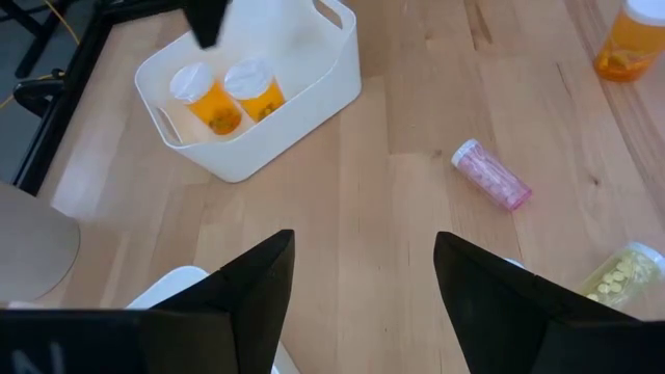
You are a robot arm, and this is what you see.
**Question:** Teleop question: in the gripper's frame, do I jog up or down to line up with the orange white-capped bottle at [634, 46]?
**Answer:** up

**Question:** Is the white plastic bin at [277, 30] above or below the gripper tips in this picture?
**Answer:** above

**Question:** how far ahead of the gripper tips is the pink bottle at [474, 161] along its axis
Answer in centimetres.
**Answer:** around 16.7 centimetres

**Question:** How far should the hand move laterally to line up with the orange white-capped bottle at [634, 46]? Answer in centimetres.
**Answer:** 22.4 centimetres right

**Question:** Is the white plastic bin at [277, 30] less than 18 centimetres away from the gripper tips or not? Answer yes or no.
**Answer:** no

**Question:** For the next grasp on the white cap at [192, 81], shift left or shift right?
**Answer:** left

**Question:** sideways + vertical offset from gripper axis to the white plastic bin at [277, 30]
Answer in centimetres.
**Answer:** 8.1 centimetres left, then 9.9 centimetres up

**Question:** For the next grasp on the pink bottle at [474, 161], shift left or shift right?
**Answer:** right

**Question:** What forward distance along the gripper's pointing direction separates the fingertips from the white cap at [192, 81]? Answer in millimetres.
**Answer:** around 241 millimetres

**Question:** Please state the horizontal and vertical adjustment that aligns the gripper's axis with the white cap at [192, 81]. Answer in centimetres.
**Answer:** 14.9 centimetres left, then 4.4 centimetres up

